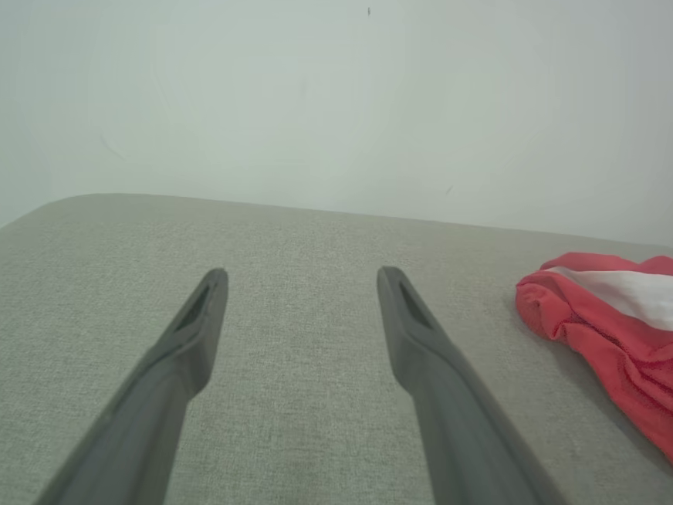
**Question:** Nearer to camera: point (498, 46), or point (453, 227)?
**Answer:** point (453, 227)

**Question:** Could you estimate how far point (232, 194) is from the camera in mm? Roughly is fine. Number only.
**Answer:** 636

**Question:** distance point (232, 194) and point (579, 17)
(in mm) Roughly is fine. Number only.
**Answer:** 581

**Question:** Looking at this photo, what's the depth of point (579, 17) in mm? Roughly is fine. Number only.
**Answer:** 561

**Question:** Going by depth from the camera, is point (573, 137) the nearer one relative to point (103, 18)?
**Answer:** No

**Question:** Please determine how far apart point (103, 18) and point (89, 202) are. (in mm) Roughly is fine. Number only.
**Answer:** 291

